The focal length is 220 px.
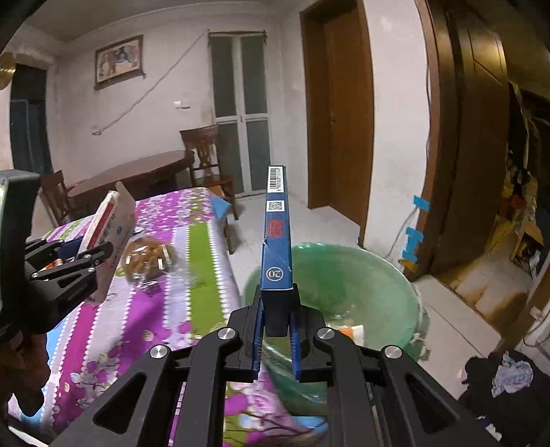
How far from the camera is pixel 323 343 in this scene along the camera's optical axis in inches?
2.65

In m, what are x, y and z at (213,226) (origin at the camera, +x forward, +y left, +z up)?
(0.462, 0.131, -0.005)

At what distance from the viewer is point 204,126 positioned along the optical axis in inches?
85.48

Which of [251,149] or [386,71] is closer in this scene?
[386,71]

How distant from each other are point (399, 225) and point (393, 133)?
55.7 centimetres

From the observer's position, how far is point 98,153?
1795 mm

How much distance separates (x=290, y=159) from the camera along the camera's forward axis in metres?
2.530

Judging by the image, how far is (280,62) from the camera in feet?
6.944

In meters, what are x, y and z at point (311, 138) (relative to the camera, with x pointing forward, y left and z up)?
(2.014, -0.352, 0.822)

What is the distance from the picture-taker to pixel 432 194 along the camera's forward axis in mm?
936

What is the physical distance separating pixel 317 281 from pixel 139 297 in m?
0.309

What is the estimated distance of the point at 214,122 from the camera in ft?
7.343

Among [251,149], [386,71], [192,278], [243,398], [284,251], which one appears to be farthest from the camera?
[251,149]

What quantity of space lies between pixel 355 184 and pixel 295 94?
3.730 ft

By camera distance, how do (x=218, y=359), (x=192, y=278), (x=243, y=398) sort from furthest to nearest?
(x=192, y=278) → (x=243, y=398) → (x=218, y=359)

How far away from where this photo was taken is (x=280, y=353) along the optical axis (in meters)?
0.200

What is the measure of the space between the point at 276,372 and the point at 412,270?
4.149 ft

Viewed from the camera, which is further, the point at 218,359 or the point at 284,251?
the point at 284,251

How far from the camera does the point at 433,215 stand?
1009mm

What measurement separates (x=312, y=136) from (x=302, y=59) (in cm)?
82.3

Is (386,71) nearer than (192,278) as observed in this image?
No

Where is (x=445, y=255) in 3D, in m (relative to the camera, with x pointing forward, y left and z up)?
(1.189, -1.180, -0.204)

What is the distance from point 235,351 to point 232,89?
8.737ft
